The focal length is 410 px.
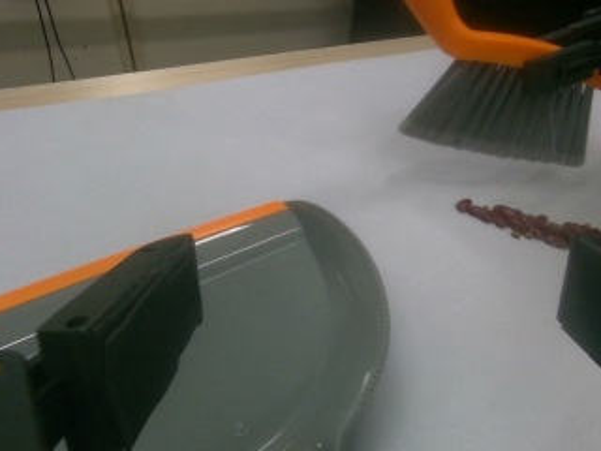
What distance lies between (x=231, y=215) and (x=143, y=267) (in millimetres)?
177

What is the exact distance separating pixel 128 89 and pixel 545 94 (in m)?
0.376

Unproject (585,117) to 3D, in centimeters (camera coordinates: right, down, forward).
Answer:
(19.9, -7.6, 26.6)

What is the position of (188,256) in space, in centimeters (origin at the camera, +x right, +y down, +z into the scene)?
(-2.2, 0.6, 8.4)

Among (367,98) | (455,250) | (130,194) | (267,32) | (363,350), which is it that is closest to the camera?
(363,350)

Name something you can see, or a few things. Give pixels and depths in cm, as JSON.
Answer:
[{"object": "pan", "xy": [297, 311], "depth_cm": 20.1}, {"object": "brush", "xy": [504, 113], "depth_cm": 26.2}]

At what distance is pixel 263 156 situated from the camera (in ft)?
1.011

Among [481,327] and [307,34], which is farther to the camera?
[307,34]

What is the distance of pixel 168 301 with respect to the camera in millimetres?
75

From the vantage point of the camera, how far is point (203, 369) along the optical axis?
17.7 centimetres

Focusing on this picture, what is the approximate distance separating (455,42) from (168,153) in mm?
209

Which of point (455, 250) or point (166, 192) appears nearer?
point (455, 250)

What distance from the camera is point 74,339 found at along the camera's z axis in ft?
0.186

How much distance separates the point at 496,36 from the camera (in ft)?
0.789

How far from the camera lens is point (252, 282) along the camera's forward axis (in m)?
0.212

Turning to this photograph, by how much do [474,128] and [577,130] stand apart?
7.4 cm

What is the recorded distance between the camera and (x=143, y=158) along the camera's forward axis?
0.297 metres

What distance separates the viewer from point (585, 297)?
81 mm
